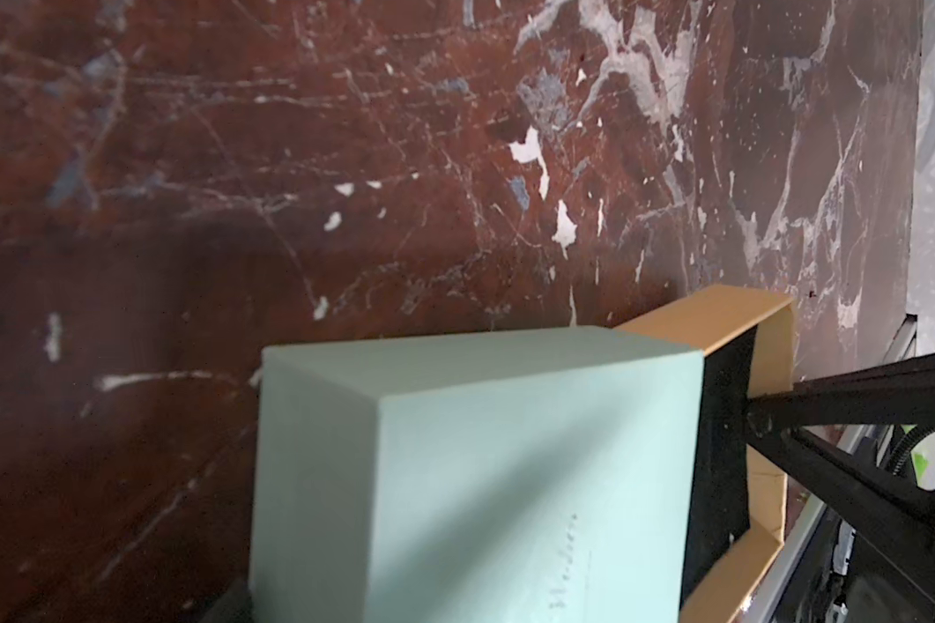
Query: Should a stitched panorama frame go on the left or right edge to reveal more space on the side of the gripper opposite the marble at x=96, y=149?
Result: right
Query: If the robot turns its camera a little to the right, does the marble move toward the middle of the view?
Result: no
